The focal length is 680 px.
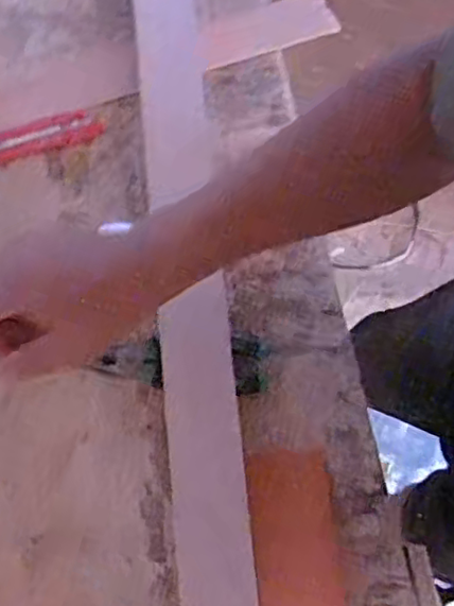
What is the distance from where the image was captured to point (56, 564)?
22.75 inches

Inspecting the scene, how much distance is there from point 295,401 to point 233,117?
0.31 meters

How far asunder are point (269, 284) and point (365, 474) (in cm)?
19.8

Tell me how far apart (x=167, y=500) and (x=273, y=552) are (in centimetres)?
10.5

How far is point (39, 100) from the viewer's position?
0.69 metres

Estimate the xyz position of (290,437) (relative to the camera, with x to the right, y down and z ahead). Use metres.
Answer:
(0.058, 0.123, 0.623)

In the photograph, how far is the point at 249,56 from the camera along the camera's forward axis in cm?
73.6

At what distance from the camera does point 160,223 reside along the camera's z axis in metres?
0.67

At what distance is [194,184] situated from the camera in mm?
684

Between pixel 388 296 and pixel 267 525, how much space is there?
39.49 inches

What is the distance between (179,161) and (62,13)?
0.745 feet

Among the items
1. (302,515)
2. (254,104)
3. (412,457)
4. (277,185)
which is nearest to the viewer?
(302,515)

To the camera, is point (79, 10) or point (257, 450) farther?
point (79, 10)

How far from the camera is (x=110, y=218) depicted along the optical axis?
0.67 m

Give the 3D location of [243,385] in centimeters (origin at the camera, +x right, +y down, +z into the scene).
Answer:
(1.5, 7.7, 63.0)

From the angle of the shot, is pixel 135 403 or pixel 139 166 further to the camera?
pixel 139 166

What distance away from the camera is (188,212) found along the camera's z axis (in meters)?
0.67

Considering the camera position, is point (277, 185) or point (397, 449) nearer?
point (277, 185)

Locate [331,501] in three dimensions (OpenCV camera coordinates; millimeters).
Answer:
(94, 178, 613)

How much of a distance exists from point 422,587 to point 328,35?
0.57m

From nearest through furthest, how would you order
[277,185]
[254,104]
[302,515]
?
[302,515] < [277,185] < [254,104]

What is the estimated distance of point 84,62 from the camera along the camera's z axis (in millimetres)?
711

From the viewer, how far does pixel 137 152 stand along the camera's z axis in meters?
0.69
